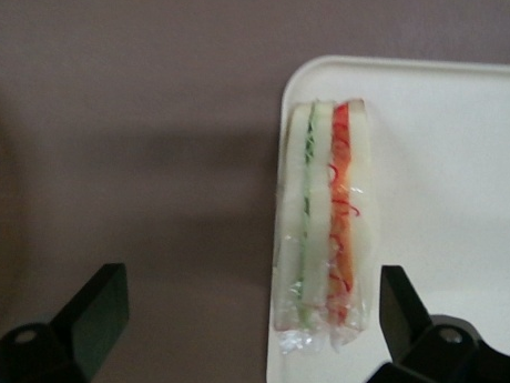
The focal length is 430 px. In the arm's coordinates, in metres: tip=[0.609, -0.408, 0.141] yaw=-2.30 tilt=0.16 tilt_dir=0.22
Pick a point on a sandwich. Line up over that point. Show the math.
Sandwich: at (327, 224)
Spot straight below the gripper: (282, 219)
Error right in the image ≈ 0.024 m
Error up in the image ≈ -0.001 m
Image right, in the arm's axes = (cos(yaw), sin(yaw)) = (cos(-2.30), sin(-2.30)) = (-0.666, -0.746)
Image up, in the arm's axes = (-sin(yaw), cos(yaw)) = (0.746, -0.666)
Move = error right × image right + error up × image up = 0.024 × (-0.666, -0.746) + (-0.001) × (0.746, -0.666) = (-0.017, -0.017) m
Goal = tip + move = (0.609, -0.408) + (-0.017, -0.017) = (0.592, -0.425) m
Distance to move = √((-0.017)² + (-0.017)²) = 0.024 m
Lined up before the move (within 0.02 m)? 0.024 ≥ 0.02, so no
